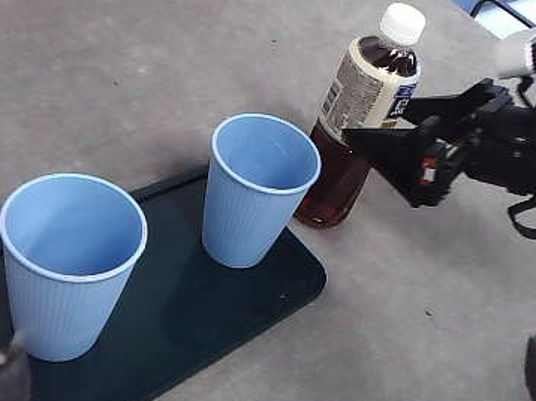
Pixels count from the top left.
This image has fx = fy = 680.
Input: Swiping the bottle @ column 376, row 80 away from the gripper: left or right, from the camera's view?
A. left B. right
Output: B
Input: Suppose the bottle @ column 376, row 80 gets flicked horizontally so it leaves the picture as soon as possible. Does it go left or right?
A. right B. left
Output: A
